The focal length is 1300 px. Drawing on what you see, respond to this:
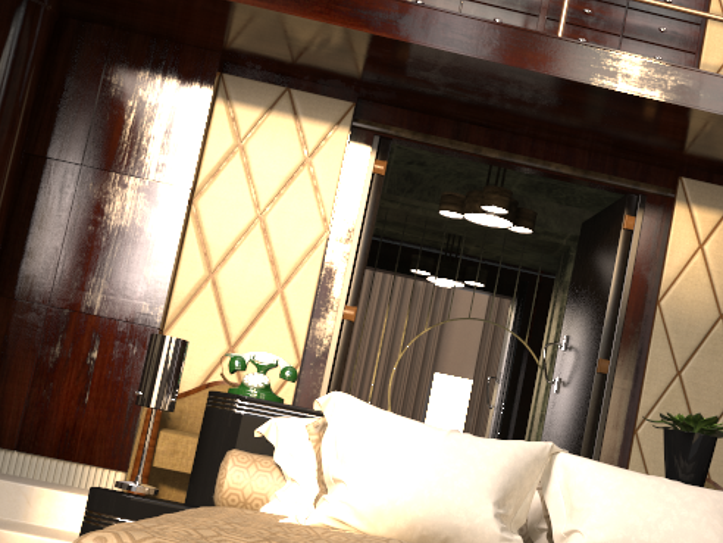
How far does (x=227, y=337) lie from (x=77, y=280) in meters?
0.66

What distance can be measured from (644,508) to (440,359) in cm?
493

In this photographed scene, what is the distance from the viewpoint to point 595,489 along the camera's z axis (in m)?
2.71

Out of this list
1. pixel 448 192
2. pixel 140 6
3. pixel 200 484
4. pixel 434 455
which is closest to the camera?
pixel 434 455

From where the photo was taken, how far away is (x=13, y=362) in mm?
5486

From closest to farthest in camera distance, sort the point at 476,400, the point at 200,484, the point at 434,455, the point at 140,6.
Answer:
1. the point at 434,455
2. the point at 200,484
3. the point at 140,6
4. the point at 476,400

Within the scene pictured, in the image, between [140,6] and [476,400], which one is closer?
[140,6]

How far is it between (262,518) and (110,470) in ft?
9.09

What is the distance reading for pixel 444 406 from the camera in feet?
24.7

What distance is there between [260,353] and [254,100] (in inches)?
97.6

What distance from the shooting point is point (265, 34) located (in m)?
5.38

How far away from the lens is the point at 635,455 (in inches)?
222

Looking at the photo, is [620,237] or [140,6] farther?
[620,237]

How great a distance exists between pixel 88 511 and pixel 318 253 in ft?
8.84

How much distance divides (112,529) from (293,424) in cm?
164

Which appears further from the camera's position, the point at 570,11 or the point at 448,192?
the point at 448,192

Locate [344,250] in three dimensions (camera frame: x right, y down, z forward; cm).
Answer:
(-7, -9, 585)

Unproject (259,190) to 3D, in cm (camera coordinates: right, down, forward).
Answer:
(-44, -35, 574)

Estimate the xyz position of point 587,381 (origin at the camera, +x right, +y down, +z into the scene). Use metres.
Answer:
(1.04, 0.51, 5.95)

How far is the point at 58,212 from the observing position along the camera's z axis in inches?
220

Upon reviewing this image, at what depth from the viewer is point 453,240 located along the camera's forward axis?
770 centimetres

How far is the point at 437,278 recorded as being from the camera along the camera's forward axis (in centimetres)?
766

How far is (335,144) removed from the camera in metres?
5.79
